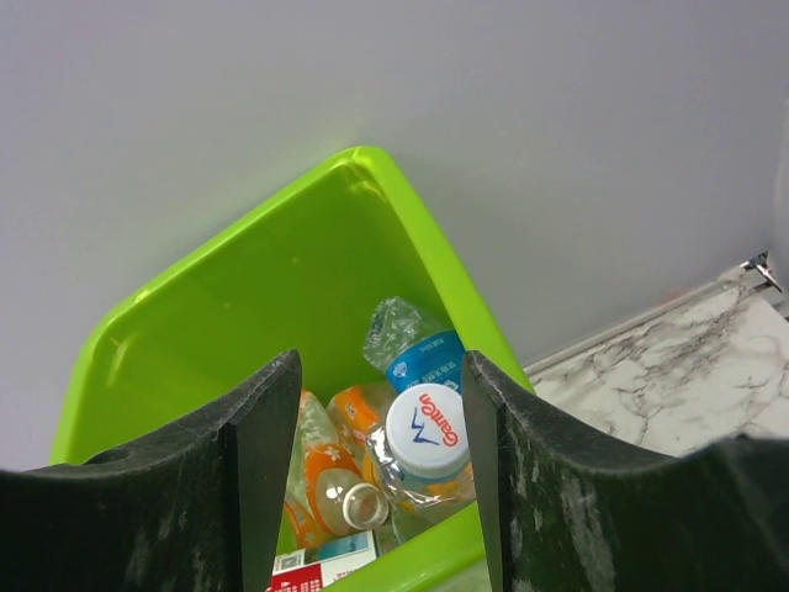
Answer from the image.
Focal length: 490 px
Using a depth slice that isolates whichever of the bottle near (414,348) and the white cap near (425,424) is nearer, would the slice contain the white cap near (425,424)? yes
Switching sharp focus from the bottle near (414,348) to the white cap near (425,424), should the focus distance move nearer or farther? nearer
